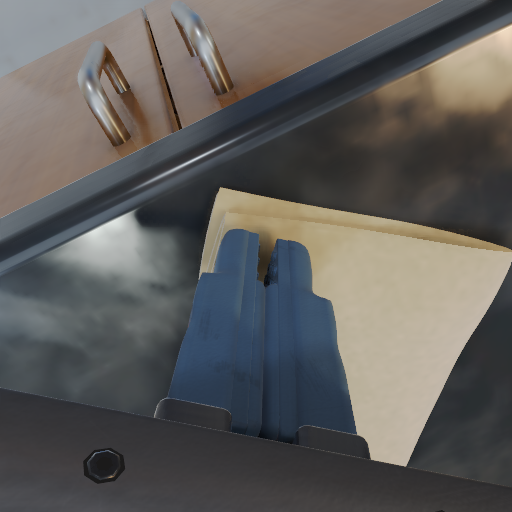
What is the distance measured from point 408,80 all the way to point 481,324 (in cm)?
11.7

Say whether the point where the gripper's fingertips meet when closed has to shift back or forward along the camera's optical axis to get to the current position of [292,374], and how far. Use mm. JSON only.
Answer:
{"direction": "back", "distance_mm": 59}

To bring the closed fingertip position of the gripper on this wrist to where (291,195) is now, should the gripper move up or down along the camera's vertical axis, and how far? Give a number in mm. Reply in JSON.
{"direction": "up", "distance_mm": 25}

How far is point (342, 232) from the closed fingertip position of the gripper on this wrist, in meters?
0.033

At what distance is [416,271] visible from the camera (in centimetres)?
17.3

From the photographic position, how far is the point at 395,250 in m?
0.169

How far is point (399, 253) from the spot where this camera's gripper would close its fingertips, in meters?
0.053

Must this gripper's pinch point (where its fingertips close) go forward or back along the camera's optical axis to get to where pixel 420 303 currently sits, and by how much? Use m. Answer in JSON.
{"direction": "forward", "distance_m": 0.025}

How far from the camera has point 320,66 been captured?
0.159 m

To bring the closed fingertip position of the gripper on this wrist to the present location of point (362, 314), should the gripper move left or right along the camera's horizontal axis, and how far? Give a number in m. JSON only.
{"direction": "right", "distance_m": 0.039}

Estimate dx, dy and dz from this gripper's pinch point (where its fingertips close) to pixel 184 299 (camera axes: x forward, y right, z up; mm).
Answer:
(16, -26, -10)

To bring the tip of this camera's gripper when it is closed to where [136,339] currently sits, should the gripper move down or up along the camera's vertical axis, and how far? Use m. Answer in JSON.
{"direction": "down", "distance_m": 0.024}

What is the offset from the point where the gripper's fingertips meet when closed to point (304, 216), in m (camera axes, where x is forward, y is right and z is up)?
(0.007, 0.015, 0.019)

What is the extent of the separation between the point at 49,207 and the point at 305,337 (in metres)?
0.099

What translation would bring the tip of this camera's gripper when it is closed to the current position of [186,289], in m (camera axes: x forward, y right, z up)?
(0.014, -0.025, -0.006)

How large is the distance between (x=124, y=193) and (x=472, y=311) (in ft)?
0.448

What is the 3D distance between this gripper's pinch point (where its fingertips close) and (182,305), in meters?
0.034

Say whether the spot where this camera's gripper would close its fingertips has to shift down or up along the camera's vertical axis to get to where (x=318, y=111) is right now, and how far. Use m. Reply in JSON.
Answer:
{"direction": "up", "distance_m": 0.049}

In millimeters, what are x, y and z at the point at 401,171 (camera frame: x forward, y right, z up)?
(162, 49, 28)

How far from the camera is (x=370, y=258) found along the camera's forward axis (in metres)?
0.169
